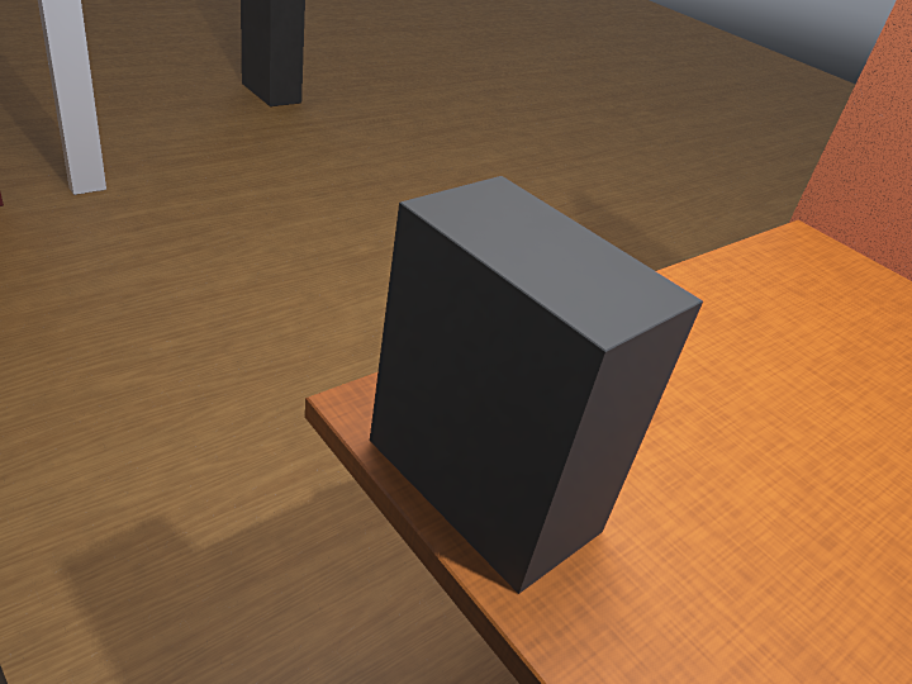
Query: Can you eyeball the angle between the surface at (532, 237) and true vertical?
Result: 90 degrees
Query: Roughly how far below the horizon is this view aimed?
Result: 37 degrees
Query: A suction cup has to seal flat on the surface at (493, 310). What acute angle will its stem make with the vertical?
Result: 90 degrees
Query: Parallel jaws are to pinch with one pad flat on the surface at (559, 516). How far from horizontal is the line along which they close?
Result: 0 degrees
